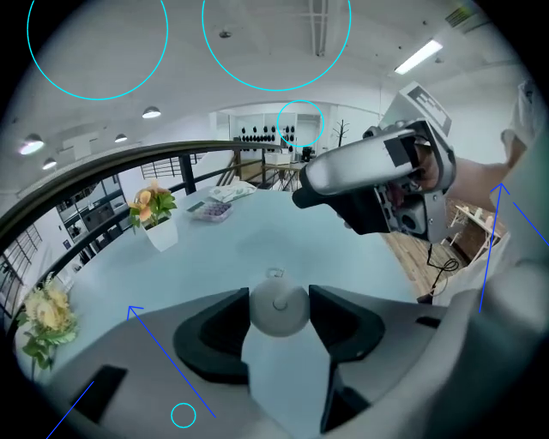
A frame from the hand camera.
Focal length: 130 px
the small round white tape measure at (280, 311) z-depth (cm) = 8.3
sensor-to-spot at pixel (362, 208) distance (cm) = 13.5
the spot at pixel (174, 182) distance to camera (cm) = 378.5
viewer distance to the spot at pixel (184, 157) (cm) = 58.9
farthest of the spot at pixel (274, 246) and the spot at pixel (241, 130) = spot at pixel (241, 130)
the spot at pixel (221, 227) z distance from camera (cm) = 33.7
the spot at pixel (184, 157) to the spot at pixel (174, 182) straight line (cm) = 459.2
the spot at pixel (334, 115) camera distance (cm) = 281.0
